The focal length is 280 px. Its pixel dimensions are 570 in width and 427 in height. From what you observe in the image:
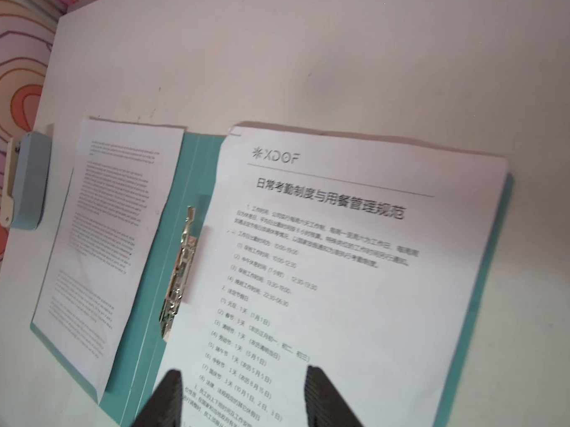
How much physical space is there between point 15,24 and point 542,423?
830mm

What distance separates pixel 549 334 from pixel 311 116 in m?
0.20

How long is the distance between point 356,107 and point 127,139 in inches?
11.01

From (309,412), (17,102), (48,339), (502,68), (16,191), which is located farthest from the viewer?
(17,102)

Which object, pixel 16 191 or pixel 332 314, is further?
pixel 16 191

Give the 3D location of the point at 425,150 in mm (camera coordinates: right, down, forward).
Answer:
(93, -40, 212)

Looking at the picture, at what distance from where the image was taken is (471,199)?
0.20m

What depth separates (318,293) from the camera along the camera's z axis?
21.9 cm

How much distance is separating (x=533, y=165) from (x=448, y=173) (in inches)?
1.58

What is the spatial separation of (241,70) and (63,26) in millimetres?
452

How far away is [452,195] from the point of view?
0.20 metres

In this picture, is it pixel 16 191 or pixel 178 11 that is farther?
pixel 16 191

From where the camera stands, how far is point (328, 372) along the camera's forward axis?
20.6cm

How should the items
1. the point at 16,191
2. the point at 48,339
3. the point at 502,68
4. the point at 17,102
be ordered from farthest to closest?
the point at 17,102
the point at 16,191
the point at 48,339
the point at 502,68

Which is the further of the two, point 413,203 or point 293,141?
point 293,141

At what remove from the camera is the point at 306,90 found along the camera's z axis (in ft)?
0.84

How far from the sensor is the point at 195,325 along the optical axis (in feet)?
0.83

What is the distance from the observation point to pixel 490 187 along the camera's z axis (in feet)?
0.64

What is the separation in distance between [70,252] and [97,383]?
0.17 m

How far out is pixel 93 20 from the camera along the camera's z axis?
43.2 cm

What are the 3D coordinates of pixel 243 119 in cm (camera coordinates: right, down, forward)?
(-4.3, -8.6, 27.6)

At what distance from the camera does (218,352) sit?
240mm

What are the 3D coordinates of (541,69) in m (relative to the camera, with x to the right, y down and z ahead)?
(0.149, -0.080, 0.198)
